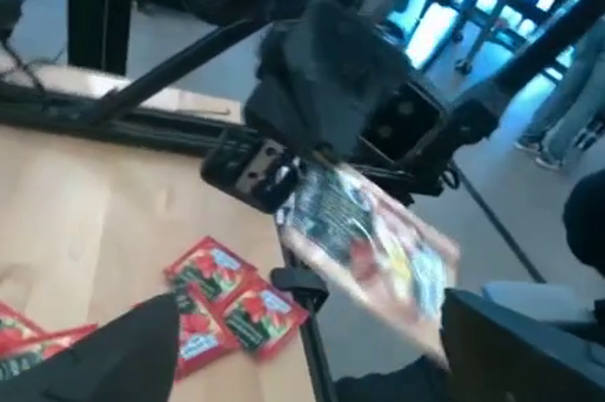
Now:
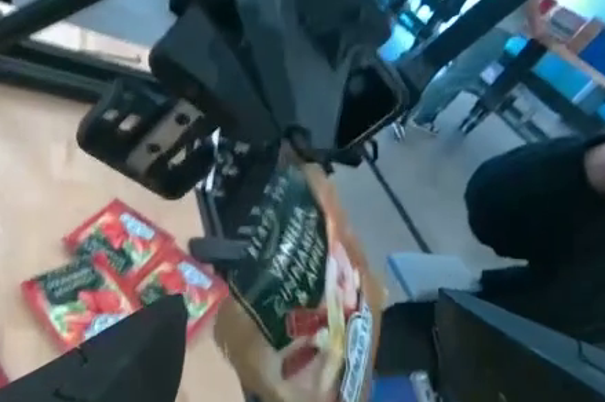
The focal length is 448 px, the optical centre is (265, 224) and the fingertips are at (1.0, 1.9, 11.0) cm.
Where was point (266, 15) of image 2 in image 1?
[306, 75]
